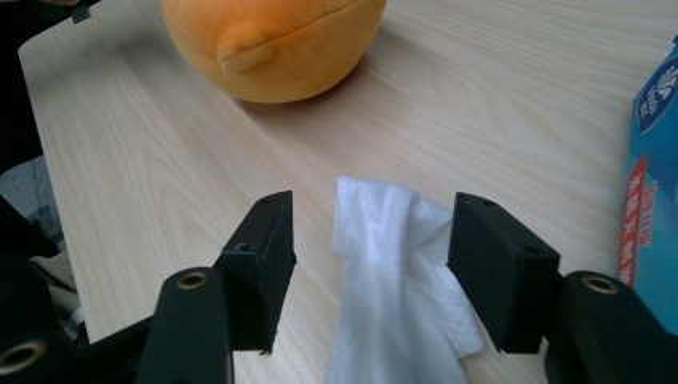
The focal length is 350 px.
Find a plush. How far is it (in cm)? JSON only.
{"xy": [274, 48], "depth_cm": 17.7}
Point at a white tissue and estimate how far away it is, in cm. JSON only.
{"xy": [408, 330], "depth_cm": 13.0}
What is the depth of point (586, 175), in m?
0.161
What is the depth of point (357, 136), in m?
0.210
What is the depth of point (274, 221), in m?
0.085
